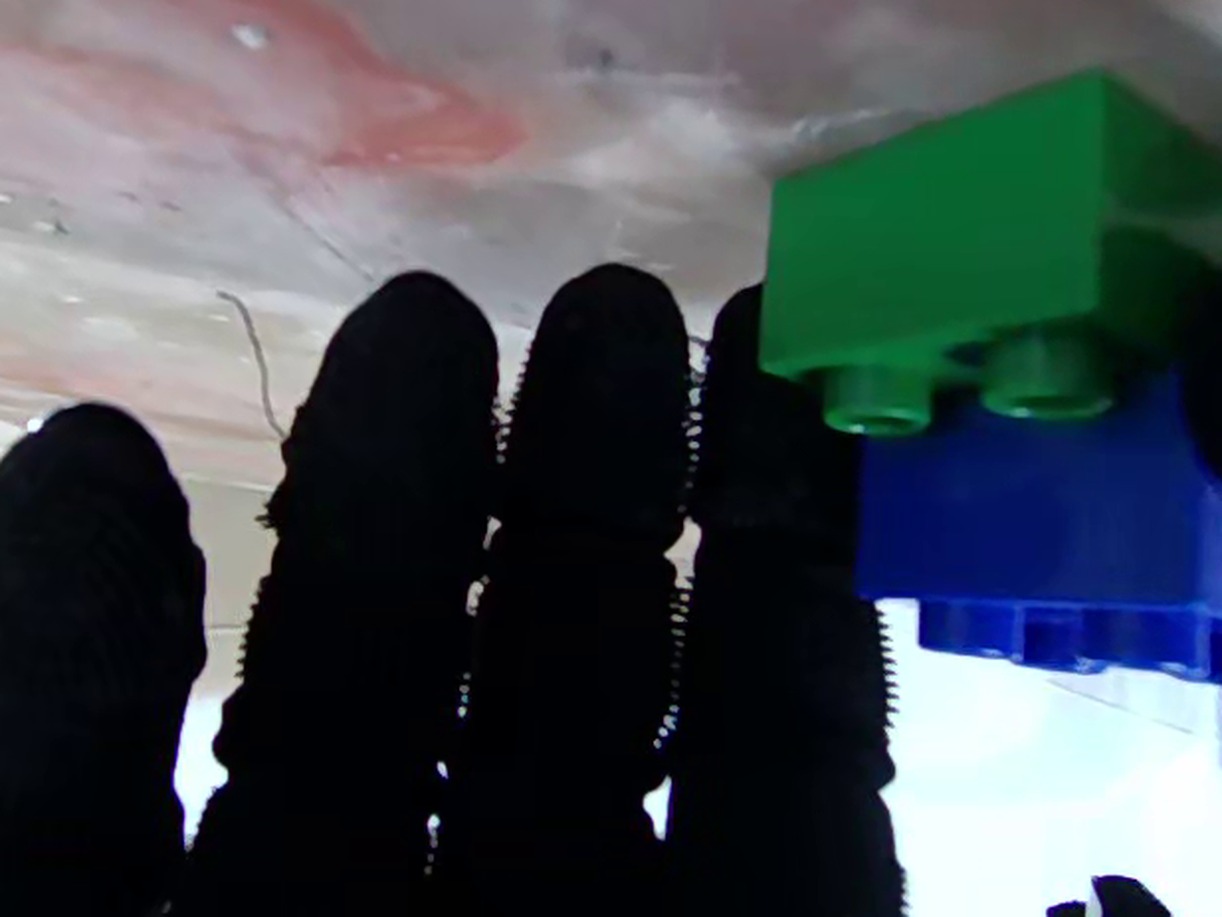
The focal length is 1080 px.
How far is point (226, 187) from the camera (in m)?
0.128
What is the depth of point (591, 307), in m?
0.108
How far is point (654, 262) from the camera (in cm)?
13.1
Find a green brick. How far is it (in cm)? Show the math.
Location: (987, 272)
Edge pixels: (963, 114), (1065, 416)
Size in the image = √((1065 - 963)² + (416 - 114)²) = 319 px
Actual size ≈ 2.5 cm
Distance = focal length × actual size / size in the image = 1080 × 2.5 / 319 = 8.5 cm
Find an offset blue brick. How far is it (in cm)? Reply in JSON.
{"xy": [1076, 555], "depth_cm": 8.7}
